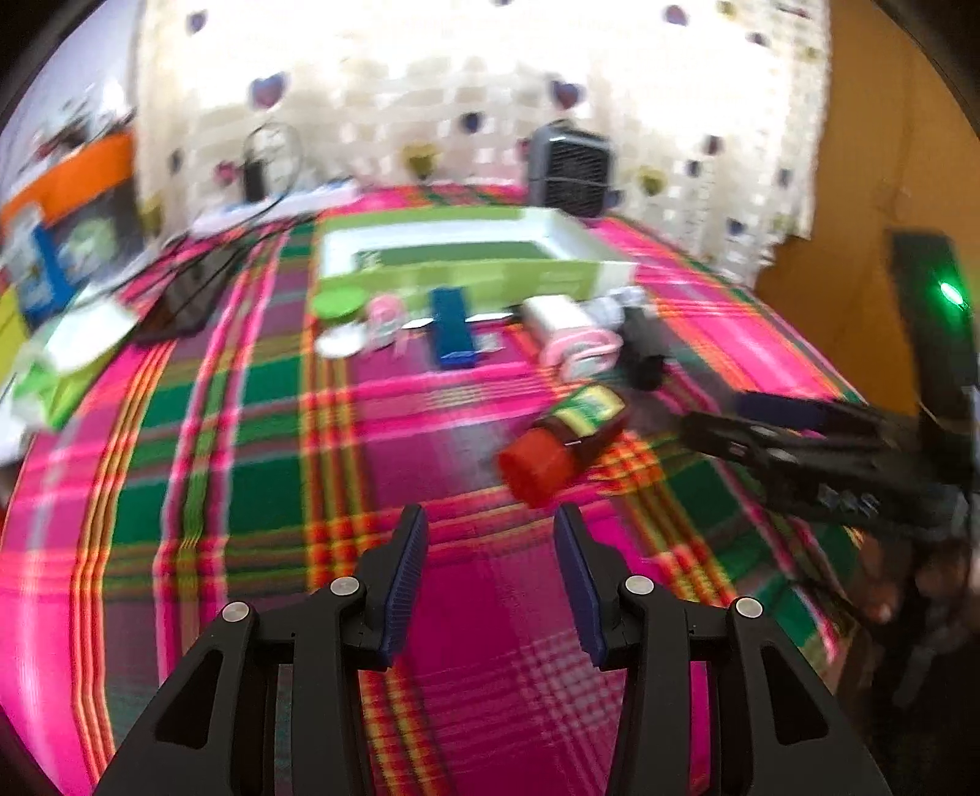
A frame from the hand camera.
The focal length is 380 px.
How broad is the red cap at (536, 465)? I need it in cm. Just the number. 2.7
